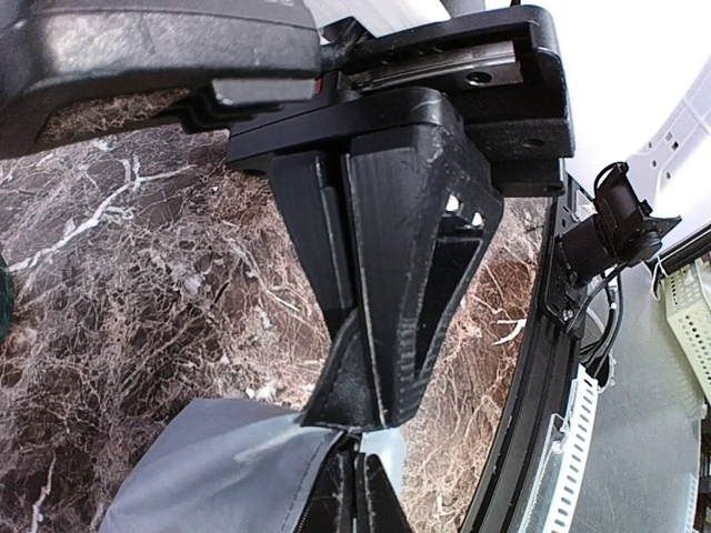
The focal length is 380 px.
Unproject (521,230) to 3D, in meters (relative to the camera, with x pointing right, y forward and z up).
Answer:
(0.197, 0.398, 0.042)

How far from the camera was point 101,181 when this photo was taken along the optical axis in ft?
0.747

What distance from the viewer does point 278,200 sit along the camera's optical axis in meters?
0.102

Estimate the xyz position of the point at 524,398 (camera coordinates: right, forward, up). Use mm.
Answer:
(154, 292, -112)

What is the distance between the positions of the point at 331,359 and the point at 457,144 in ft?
0.200

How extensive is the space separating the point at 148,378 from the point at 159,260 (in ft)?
0.247

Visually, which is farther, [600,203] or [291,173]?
[600,203]

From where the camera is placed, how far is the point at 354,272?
9.4 centimetres

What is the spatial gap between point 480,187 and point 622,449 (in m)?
0.412

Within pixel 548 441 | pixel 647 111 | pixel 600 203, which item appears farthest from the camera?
pixel 647 111

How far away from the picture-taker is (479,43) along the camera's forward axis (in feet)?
0.231

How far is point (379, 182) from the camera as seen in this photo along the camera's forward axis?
0.268 ft

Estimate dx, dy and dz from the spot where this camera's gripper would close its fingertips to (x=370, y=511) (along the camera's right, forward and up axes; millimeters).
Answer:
(2, -27, 5)

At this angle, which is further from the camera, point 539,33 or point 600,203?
point 600,203

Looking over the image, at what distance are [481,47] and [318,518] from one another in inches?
4.10

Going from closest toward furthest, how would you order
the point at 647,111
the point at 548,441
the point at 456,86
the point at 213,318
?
the point at 456,86 → the point at 213,318 → the point at 548,441 → the point at 647,111

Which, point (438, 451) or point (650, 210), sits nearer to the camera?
point (438, 451)

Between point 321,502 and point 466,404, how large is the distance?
226mm

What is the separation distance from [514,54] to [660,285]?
69.9cm

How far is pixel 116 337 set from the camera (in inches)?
7.55

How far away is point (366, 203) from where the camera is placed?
8.5 cm

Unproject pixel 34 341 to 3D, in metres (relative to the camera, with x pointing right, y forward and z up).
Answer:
(-0.181, 0.168, -0.043)

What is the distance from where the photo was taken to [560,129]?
0.265 feet

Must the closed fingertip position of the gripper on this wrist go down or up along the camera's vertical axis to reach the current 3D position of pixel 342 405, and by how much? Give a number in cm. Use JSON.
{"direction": "up", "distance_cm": 1.7}

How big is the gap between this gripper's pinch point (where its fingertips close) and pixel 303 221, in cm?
6.8

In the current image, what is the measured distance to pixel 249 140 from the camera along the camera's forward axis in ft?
0.346

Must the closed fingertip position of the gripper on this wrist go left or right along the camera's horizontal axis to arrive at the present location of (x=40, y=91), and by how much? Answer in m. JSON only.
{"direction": "left", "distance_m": 0.032}
